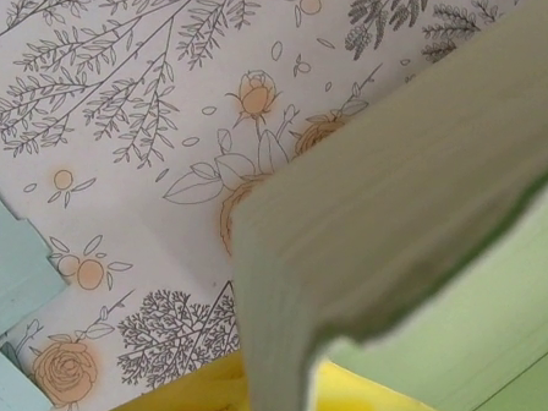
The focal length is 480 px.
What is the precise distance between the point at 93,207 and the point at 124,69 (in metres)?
0.06

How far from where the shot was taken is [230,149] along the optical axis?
20.6cm

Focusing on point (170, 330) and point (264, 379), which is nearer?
point (264, 379)

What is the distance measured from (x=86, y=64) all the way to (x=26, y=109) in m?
0.03

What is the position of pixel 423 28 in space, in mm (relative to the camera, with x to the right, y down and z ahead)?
(67, -79, 212)

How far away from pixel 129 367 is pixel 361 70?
163 mm

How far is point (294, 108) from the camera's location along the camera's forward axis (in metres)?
0.21

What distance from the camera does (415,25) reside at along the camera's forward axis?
21.2cm

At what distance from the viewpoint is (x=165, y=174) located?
205 mm

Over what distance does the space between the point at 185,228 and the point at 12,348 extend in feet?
0.29

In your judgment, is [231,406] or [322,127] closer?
[231,406]

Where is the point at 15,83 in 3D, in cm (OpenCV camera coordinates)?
(-11.3, -5.3, 20.3)

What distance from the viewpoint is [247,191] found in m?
0.21

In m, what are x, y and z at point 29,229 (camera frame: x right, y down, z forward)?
(-0.104, 0.010, 0.200)

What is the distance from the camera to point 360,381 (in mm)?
77

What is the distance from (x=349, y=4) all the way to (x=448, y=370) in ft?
0.54

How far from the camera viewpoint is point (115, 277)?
20.3cm

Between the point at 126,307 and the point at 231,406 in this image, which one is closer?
the point at 231,406

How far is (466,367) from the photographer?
0.20m

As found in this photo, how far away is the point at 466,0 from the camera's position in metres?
0.21

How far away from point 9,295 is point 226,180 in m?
0.10
